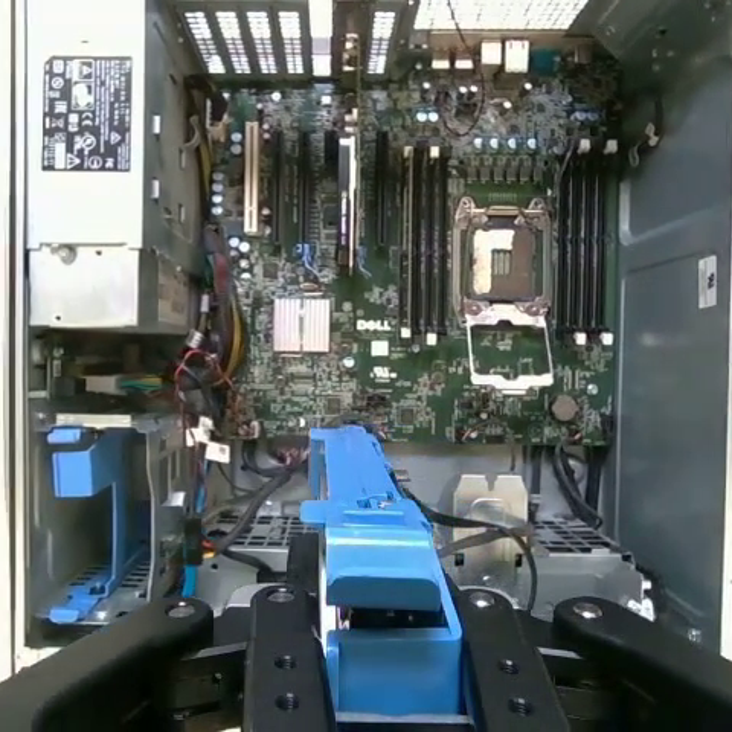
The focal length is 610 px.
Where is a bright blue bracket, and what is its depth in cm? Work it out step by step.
Position in the image: (380, 552)
Opposite edges: (326, 581), (438, 562)
Apparent size = √((438 - 326)² + (581 - 562)²) = 114 px
Actual size ≈ 2.0 cm
Depth = focal length × actual size / apparent size = 610 × 2.0 / 114 = 10.7 cm
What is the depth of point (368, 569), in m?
0.099
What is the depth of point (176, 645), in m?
0.099
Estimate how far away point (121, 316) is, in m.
0.339
